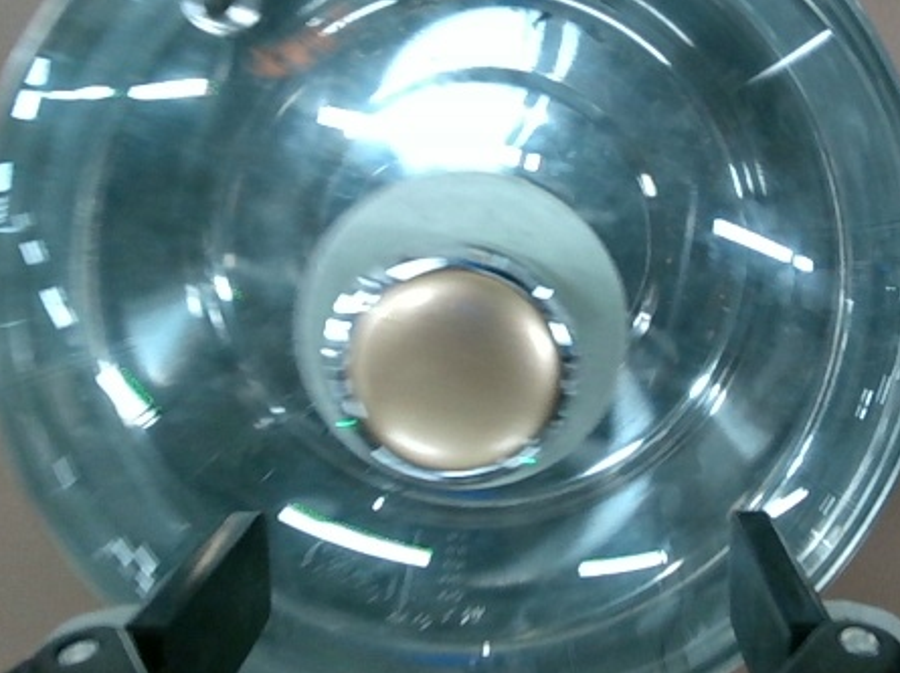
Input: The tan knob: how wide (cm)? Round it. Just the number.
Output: 4
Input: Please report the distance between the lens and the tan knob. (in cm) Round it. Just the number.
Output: 14
